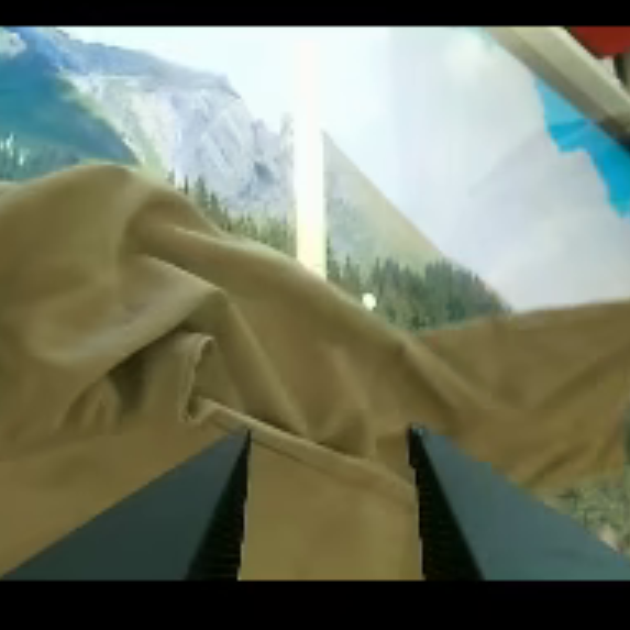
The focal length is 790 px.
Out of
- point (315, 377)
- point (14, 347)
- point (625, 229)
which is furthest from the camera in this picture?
point (625, 229)

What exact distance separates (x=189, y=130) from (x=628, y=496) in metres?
0.58

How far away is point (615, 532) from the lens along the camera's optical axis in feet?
2.54

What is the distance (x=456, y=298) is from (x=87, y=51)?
14.90 inches

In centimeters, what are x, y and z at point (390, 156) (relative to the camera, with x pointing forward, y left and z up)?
(72.3, -6.9, 14.4)

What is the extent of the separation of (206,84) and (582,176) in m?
0.61

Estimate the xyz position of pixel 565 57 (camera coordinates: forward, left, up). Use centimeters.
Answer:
(108.7, -34.3, 35.2)

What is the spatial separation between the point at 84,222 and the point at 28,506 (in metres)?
0.14

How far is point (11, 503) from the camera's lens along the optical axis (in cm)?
35.3

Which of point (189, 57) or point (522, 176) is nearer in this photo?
point (189, 57)

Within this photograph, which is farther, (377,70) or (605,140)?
(605,140)

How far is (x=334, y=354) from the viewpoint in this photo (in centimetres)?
50.6

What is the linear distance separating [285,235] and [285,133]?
0.10 meters

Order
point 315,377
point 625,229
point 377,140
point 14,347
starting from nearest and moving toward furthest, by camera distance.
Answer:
point 14,347 → point 315,377 → point 377,140 → point 625,229

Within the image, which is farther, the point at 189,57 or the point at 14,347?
the point at 189,57

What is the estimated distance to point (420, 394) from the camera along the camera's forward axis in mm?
549

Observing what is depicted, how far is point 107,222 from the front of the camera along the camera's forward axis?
41.2 centimetres

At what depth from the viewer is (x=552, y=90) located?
1048mm

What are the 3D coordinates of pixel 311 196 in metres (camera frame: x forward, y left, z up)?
(0.623, 0.003, 0.093)

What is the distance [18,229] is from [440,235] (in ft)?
1.45

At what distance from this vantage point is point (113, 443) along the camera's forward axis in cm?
38.7

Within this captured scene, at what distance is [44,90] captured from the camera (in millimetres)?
478

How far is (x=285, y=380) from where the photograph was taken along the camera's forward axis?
0.48 m
